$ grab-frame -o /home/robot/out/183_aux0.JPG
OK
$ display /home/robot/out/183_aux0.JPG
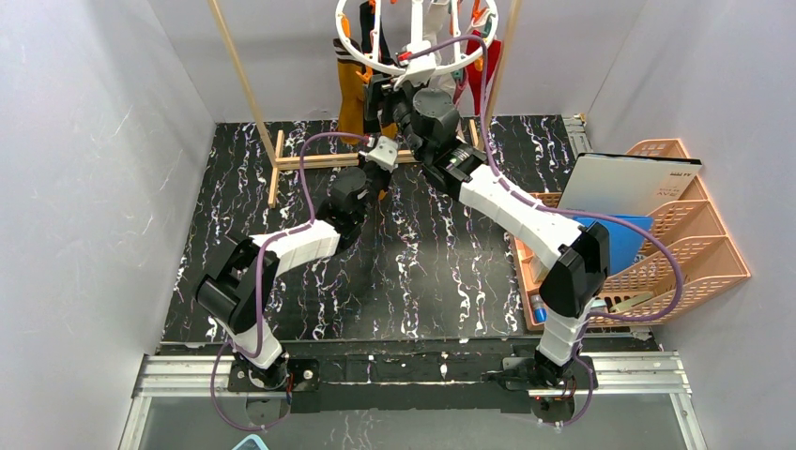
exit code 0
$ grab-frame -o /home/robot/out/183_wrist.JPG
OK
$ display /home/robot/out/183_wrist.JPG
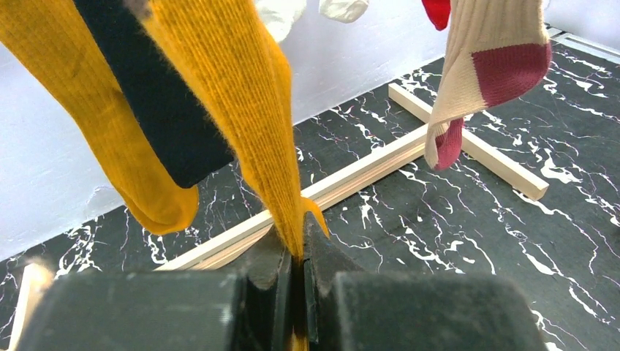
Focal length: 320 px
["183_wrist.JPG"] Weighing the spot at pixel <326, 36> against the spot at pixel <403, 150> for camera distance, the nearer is the spot at pixel <403, 150>.
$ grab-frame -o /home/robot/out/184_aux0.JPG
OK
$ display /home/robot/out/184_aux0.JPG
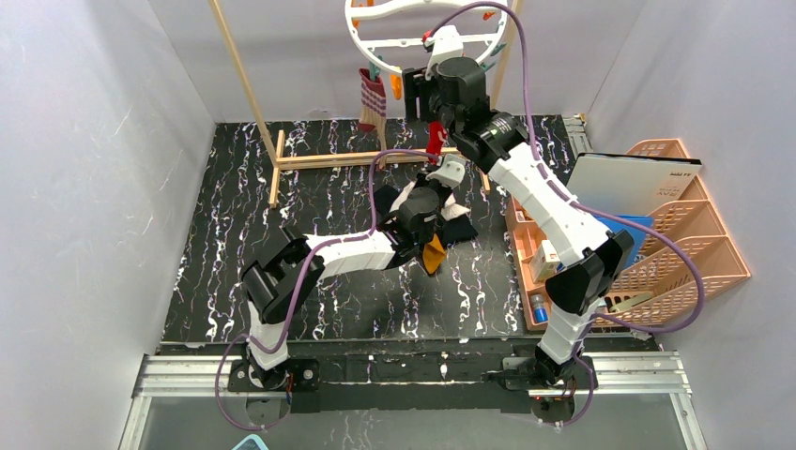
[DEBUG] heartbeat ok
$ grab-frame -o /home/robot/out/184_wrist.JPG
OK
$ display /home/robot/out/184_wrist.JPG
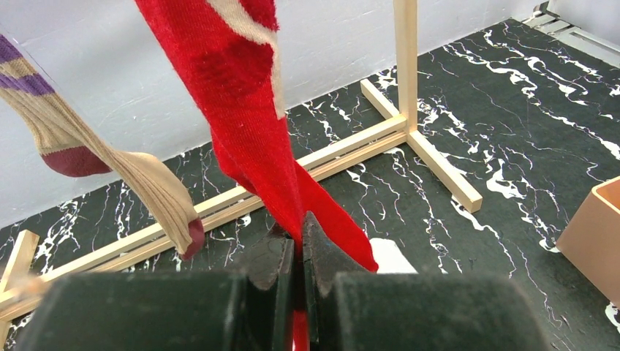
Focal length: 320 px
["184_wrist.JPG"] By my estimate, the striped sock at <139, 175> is 25 cm from the camera.
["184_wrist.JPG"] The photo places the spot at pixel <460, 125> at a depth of 42 cm.
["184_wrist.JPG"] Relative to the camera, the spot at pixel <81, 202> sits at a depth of 54 cm.
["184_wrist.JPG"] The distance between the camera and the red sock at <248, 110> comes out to 10 cm.
